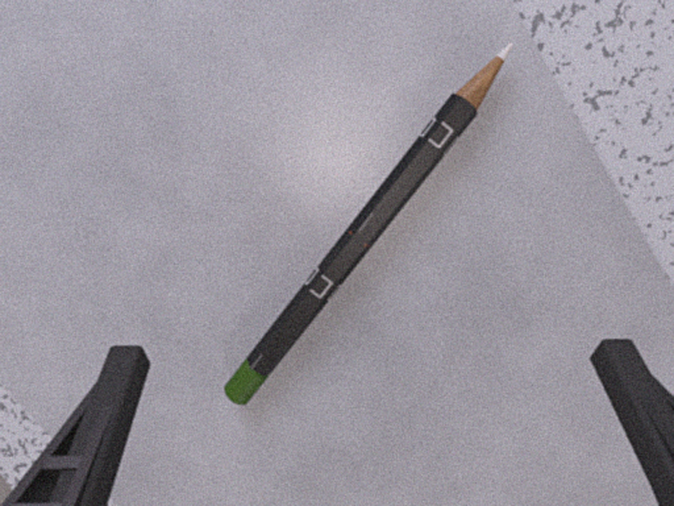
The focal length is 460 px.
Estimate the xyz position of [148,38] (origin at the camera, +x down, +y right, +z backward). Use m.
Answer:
(-0.066, -0.058, -0.142)

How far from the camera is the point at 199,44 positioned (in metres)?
0.143

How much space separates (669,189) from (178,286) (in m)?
0.169

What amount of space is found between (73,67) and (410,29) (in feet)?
0.346

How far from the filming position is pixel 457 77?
0.475 ft

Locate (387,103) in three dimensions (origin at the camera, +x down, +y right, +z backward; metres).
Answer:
(-0.047, 0.016, -0.146)

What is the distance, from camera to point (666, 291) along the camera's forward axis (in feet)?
0.526

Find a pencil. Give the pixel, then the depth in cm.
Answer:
(363, 232), 14.6 cm

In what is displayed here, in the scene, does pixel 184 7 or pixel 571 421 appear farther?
pixel 571 421

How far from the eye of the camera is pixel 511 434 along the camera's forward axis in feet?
0.567

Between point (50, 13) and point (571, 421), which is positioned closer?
point (50, 13)

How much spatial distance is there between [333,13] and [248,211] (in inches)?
2.63

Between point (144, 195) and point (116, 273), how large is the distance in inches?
1.15

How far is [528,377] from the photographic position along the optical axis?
16.8 centimetres

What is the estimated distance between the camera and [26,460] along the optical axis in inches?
6.98

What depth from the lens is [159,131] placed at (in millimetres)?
148

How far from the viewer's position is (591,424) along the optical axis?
0.564 feet
